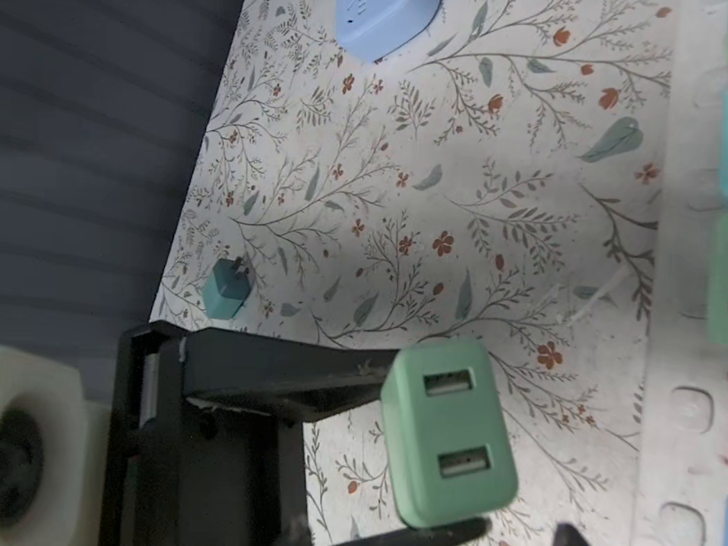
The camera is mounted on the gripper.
1. The mint-green two-port plug at (449, 436) vs the loose teal plug at (225, 298): is the first one farther from the camera? True or false?
false
2. Can you tell how far point (225, 106) is from the camera? Reply in plain English.
The estimated depth of point (225, 106) from the camera is 24.7 inches.
3. What is the distance between the camera and point (114, 223)? Reply in plain English.
Seen from the camera, point (114, 223) lies at a depth of 26.1 inches.
4. Point (166, 423) vs point (601, 507): is the first one farther from the camera? True or false?
false
5. How far are the mint-green two-port plug at (449, 436) and the loose teal plug at (225, 298) from each other? Reply in plain English.
Measured point to point, the mint-green two-port plug at (449, 436) and the loose teal plug at (225, 298) are 16.1 inches apart.
6. Tell me how far into the scene point (479, 189) sits, measured from the camera. Reply in plain English.
Relative to the camera, point (479, 189) sits at a depth of 11.9 inches.
7. Please compute the straight-line distance between point (479, 189) and point (241, 517). Reply in plain English.
The distance from point (479, 189) to point (241, 517) is 8.8 inches.
